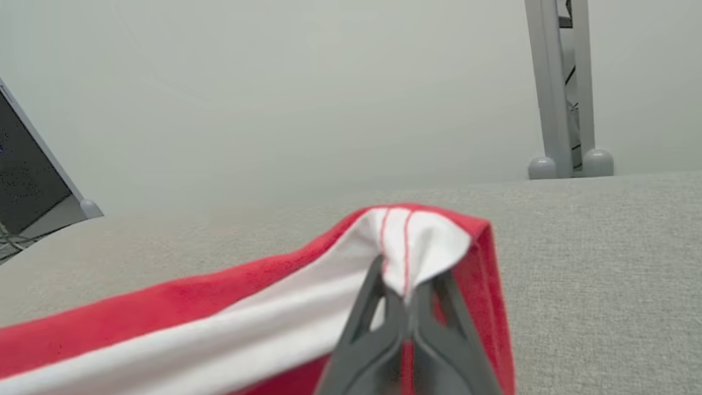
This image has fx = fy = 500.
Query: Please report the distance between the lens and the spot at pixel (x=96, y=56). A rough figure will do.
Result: Estimated at 36 inches.
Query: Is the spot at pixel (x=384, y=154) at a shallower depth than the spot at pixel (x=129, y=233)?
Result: nope
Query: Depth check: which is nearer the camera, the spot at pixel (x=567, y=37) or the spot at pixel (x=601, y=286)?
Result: The spot at pixel (x=601, y=286), I think.
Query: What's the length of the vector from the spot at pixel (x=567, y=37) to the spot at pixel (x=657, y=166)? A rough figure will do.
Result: I'd say 8 inches.
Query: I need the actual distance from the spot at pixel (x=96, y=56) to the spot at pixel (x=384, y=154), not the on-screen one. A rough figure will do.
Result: Estimated: 21 inches.
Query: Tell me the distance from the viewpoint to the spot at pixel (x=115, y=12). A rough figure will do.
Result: Approximately 33 inches.
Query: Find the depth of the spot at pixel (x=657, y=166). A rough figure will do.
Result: The spot at pixel (x=657, y=166) sits about 25 inches away.
